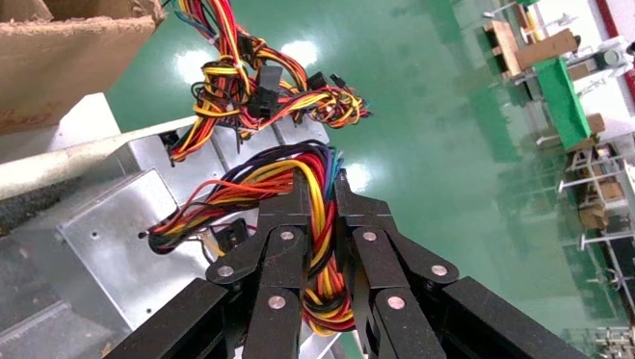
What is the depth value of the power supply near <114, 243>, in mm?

around 302 mm

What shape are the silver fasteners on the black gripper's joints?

Round

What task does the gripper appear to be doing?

It seems to be picking up or handling a metal unit by its bundle of colourful cables.

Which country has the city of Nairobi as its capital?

Nairobi is the capital of Kenya.

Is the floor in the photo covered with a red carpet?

No, the floor is smooth, shiny and green.

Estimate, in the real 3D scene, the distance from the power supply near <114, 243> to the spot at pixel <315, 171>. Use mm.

around 213 mm

